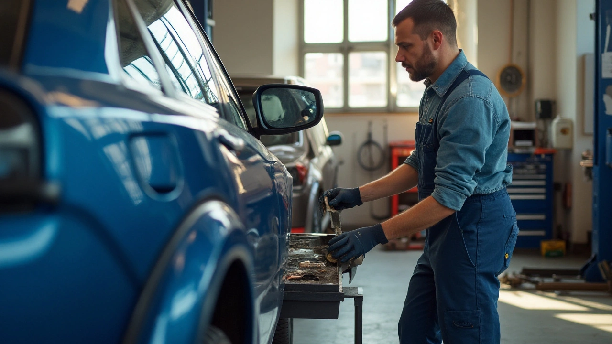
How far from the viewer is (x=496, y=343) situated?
1.95 m

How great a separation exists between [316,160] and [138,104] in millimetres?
4222

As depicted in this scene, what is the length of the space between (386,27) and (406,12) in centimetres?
745

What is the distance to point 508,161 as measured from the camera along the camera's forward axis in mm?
6883

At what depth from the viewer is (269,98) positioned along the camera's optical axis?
2365 mm

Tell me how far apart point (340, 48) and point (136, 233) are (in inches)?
350

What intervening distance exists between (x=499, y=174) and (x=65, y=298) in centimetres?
173

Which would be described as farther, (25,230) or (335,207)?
(335,207)

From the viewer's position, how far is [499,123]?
1.95 meters

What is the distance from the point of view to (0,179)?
1.65 ft

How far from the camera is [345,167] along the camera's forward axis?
9.04 metres

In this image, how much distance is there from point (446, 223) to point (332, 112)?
730 centimetres

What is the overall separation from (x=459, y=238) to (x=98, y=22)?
58.6 inches

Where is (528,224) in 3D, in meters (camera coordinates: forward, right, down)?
(6.98, 2.77, 0.65)

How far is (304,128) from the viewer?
2.03 meters

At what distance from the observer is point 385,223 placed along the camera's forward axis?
6.64 feet

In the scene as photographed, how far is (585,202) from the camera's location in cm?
692

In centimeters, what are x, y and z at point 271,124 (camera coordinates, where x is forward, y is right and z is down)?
(200, -12, -17)

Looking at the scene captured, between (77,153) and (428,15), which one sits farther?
(428,15)

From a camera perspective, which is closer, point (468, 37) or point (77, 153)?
point (77, 153)

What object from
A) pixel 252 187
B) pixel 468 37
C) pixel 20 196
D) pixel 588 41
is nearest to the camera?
pixel 20 196

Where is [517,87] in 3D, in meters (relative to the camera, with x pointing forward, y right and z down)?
(8.00, 3.02, -1.21)

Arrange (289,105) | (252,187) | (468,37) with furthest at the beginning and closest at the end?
(468,37)
(289,105)
(252,187)
